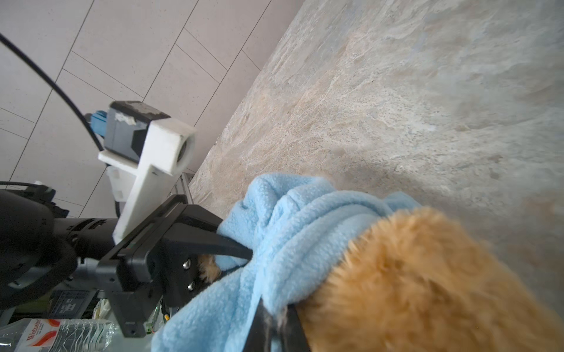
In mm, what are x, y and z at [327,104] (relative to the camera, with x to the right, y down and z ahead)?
(81, -116, 288)

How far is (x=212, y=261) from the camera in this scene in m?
0.17

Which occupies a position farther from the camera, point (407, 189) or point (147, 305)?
point (407, 189)

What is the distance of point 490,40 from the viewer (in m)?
0.18

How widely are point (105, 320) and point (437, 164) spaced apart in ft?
2.48

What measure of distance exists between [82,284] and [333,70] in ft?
1.23

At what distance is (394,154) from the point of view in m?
0.20

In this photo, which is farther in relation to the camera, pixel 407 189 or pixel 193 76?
pixel 193 76

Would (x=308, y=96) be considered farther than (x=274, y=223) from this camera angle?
Yes

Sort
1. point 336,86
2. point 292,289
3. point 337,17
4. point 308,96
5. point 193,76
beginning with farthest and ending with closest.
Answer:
point 193,76, point 337,17, point 308,96, point 336,86, point 292,289

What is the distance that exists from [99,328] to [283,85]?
0.70 meters

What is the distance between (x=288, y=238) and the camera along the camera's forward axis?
95mm

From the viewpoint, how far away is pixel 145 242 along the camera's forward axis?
13.5 cm

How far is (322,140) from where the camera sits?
271 mm

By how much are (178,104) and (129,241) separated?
1.498 ft

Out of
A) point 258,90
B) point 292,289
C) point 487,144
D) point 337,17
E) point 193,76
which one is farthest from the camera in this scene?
point 193,76

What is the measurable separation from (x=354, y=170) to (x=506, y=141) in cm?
11.2

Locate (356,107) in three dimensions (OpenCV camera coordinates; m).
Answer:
(0.108, -0.098, 0.252)

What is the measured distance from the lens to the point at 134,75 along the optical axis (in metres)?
0.44

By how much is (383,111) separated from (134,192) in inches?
9.89

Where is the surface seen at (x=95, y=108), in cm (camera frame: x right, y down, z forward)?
(-38.8, -17.0, 43.8)

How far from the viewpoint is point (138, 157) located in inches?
5.04

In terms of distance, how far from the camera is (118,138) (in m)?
0.12
